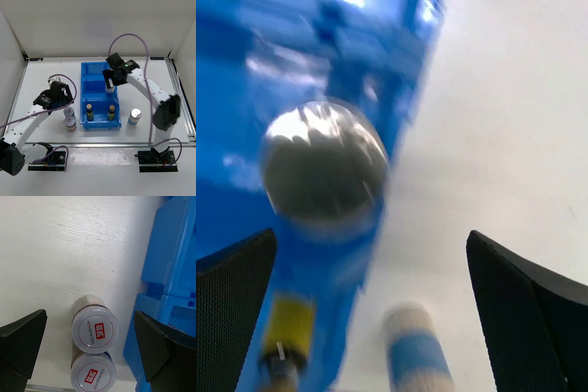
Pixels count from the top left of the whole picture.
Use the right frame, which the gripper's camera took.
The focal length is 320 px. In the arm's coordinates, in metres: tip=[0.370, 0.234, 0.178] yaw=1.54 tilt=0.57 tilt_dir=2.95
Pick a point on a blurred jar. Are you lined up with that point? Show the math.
Blurred jar: at (322, 167)
Where the gripper would land: (359, 163)
Offset right in the picture ≈ -0.021 m
Offset up in the picture ≈ 0.030 m
Picture right, in the arm's axes = (cos(yaw), sin(yaw)) = (cos(1.54), sin(1.54)) = (0.031, 1.000)
Picture up, in the arm's axes = (-sin(yaw), cos(yaw)) = (-1.000, 0.031)
Move = offset right × picture right + offset up × picture up = -0.021 × (0.031, 1.000) + 0.030 × (-1.000, 0.031) = (-0.031, -0.020) m
New position = tip + move = (0.370, 0.234) + (-0.031, -0.020) = (0.339, 0.214) m
Distance to move = √((-0.031)² + (-0.020)²) = 0.037 m
Lined up (within 0.02 m)? 0.037 ≥ 0.02, so no
